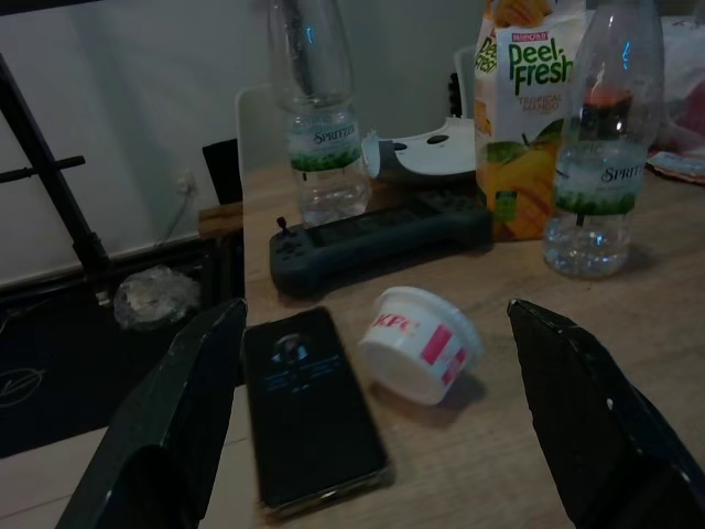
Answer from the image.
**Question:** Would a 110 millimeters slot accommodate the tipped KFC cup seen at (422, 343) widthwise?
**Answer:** yes

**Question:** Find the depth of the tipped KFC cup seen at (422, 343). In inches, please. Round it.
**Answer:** 9 inches

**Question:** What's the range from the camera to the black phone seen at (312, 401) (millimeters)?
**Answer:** 267 millimeters

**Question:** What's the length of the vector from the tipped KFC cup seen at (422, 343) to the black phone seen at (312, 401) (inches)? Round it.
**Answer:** 3 inches

